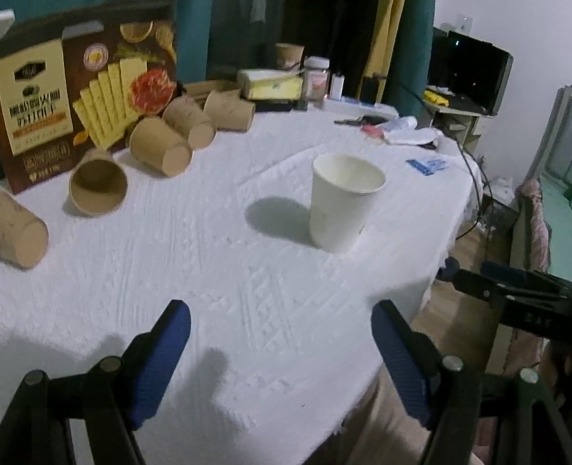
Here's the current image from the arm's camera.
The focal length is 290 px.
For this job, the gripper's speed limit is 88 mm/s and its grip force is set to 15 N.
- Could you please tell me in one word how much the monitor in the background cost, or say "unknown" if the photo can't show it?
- Unknown
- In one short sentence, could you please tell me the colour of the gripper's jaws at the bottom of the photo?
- The gripper's jaws are black.
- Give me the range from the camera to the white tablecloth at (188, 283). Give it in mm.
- Roughly 251 millimeters.
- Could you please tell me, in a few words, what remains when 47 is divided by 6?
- A remainder of 5
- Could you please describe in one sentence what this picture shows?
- A black gripper reaches over a table with a pale covering, where an upright cup stands near several tan cups lying on their sides, with assorted items and a monitor in the background.
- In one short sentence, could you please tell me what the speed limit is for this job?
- The speed limit is 88 mm/s.
